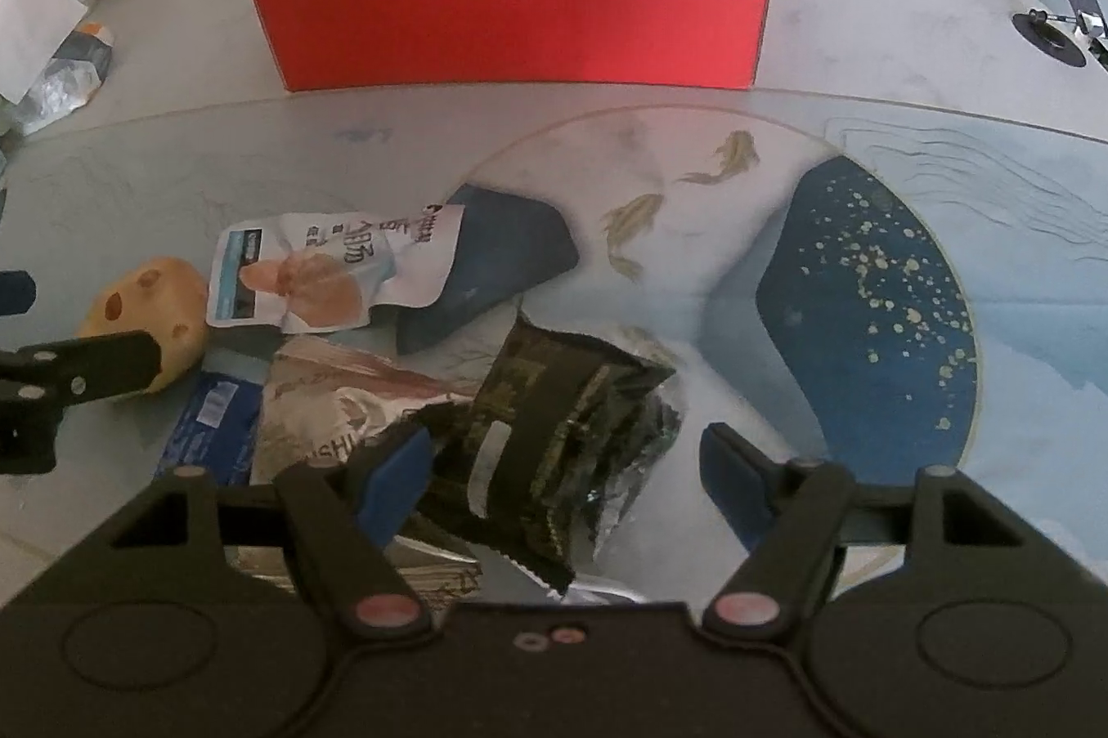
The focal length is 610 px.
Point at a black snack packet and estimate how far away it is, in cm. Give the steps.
Pixel: (558, 414)
Edges: (479, 542), (617, 348)
Apparent size = √((617 - 479)² + (542 - 348)²) = 238 px
True size ≈ 6.5 cm
Distance from the camera = focal length × true size / apparent size = 610 × 6.5 / 238 = 16.7 cm
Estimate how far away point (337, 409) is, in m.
0.17
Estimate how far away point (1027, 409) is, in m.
0.20
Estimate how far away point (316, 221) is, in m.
0.26
